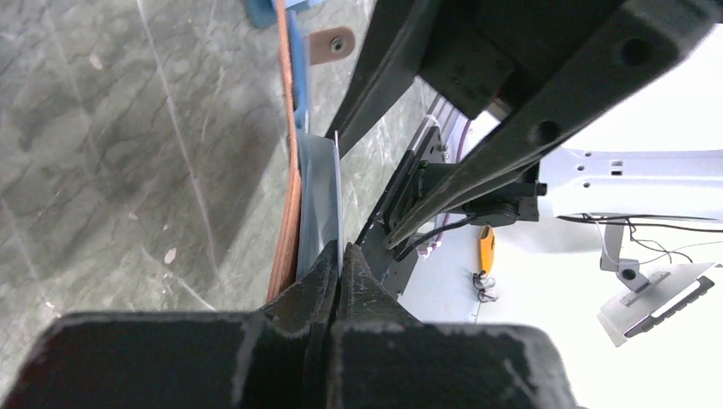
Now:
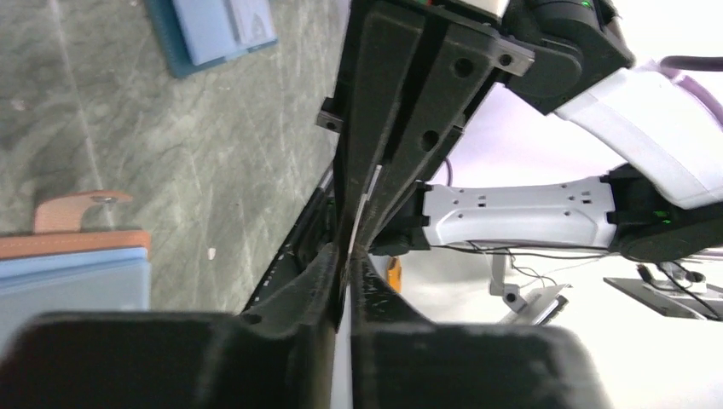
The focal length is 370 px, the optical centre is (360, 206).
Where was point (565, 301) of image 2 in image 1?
[710, 283]
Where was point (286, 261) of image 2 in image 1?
[377, 230]
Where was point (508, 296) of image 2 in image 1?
[624, 272]
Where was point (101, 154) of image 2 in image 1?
[183, 116]
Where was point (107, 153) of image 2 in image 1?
[190, 115]
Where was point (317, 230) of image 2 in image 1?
[409, 196]
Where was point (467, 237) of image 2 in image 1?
[593, 209]
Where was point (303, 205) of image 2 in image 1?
[393, 170]
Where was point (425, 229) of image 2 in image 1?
[539, 199]
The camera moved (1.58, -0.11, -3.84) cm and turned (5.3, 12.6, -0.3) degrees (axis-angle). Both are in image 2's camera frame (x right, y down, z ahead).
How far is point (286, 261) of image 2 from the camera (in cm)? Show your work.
In image 1: (377, 230)
Lens distortion: small
With the camera's turn undone = (377, 230) rotated by (-5.3, -12.6, 0.3) degrees = (294, 265)
Disparity in x = 294 - 286 = 8 px, too small to triangulate
Depth ≈ 41.9 cm
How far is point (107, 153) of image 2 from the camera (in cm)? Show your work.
In image 1: (190, 115)
Lens distortion: small
With the camera's turn undone = (190, 115) rotated by (-5.3, -12.6, 0.3) degrees = (84, 139)
Disparity in x = 84 - 107 = -23 px
Pixels from centre = 84 - 360 = -276 px
Depth = (focal length × move right - pixels from centre × move ahead) / disparity = (370 × 1.58 - (-276) × (-3.84)) / (-23) = (584.6 - 1059.84) / (-23) = -475.24 / (-23) = 20.7 cm
